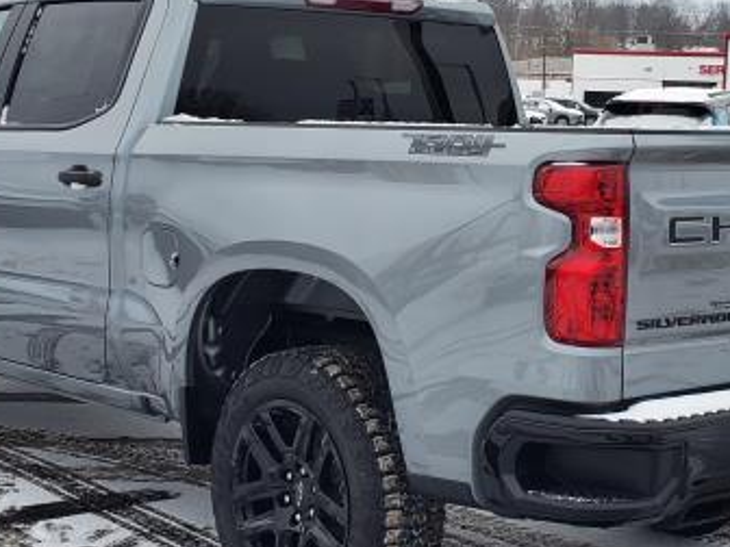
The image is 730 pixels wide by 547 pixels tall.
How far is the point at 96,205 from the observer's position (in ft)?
15.3

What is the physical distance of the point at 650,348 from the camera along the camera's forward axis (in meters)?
3.35

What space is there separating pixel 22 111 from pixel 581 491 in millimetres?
2780

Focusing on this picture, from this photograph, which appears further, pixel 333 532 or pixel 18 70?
pixel 18 70

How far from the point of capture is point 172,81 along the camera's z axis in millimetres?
4664

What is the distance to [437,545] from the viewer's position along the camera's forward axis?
12.6 ft

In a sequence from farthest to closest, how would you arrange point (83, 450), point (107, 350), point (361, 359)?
point (83, 450) → point (107, 350) → point (361, 359)

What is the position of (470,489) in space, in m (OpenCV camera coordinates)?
(0.26, 0.52, 3.48)

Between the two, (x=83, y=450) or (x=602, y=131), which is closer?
(x=602, y=131)

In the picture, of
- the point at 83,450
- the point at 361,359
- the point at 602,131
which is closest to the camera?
the point at 602,131

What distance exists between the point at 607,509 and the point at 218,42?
7.47 ft

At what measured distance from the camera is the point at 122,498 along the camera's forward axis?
536 cm

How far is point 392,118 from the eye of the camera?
17.5 feet

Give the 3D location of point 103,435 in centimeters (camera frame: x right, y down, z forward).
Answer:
(-116, 72, 639)

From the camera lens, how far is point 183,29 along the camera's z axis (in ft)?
15.5

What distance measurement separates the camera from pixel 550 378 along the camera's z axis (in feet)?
10.9

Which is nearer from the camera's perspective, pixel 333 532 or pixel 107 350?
pixel 333 532

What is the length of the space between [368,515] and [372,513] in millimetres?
17

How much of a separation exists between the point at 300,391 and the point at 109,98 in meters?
1.46

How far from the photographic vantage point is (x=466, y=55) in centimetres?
563

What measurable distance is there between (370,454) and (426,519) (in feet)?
0.79

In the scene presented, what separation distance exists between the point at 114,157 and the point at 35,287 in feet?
2.09

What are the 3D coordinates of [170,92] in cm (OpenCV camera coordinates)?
(-63, -59, 464)
